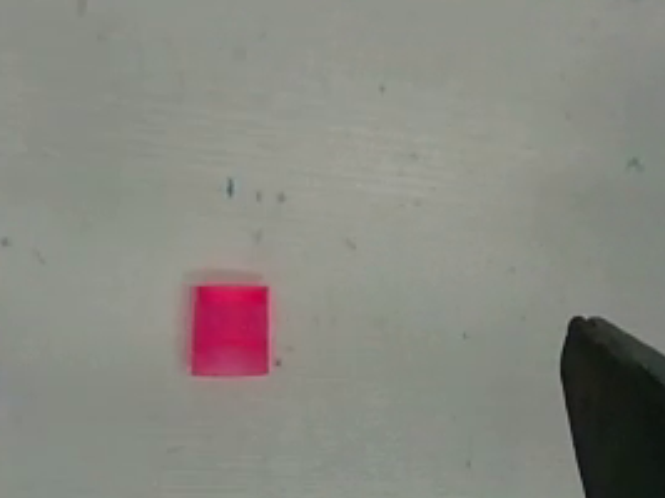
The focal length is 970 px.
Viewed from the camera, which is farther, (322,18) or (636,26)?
(636,26)

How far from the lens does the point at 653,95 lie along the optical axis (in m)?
0.379

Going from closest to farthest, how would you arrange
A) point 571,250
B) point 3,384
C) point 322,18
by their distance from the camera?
point 3,384
point 322,18
point 571,250

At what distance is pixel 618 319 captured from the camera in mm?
377

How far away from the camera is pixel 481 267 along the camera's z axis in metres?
0.364

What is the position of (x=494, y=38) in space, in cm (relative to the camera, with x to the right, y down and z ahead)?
(6.1, -8.0, 36.4)

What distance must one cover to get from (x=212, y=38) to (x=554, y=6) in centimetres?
13.3

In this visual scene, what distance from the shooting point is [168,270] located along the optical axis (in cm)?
33.8

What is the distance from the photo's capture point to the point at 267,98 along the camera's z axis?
1.130 feet

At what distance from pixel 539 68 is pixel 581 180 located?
46 mm

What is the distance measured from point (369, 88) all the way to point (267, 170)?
49 millimetres

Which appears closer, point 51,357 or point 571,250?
point 51,357

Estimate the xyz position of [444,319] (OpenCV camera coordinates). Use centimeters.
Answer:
(4.1, 2.6, 36.1)

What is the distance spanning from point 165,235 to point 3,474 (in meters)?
0.095

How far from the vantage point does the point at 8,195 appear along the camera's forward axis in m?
0.325

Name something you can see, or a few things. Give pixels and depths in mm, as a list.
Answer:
- pink cap [230,327]: 331 mm

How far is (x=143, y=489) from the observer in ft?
1.106

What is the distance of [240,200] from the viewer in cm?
34.3
